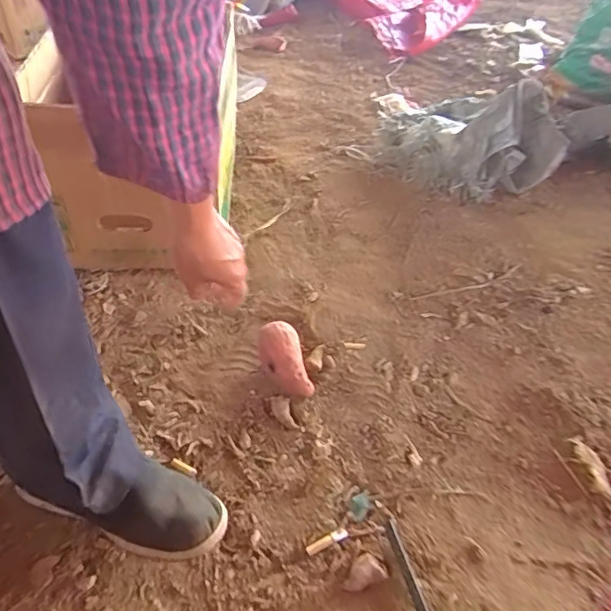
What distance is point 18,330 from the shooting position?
0.412 m

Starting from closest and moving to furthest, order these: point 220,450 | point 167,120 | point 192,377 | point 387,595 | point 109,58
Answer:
point 109,58, point 167,120, point 387,595, point 220,450, point 192,377

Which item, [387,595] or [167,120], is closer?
[167,120]

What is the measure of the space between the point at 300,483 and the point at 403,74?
123.6 centimetres

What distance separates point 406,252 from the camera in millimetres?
954

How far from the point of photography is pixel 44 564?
56.9cm

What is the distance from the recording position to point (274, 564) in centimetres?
58.5

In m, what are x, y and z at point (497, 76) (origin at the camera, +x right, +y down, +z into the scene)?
(0.527, -0.629, 1.455)

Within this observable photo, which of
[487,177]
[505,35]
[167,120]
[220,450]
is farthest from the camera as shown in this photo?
[505,35]

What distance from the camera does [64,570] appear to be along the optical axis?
563mm

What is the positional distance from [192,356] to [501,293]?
0.519 m

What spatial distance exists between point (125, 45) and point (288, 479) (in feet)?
1.671

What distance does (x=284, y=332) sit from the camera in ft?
2.467

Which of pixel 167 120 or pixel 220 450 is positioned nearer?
pixel 167 120

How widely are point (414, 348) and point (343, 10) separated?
54.51 inches

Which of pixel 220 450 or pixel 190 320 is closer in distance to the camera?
pixel 220 450

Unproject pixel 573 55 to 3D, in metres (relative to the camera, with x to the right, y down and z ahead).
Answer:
(0.675, -0.630, 1.336)

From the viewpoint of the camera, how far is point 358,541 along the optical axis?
0.599 metres

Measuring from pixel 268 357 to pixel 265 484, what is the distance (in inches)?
6.73

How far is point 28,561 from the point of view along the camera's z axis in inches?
22.47

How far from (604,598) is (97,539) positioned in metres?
0.562

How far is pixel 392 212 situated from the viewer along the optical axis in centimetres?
103.5

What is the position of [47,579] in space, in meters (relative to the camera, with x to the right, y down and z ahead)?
(-0.271, 0.288, 0.557)
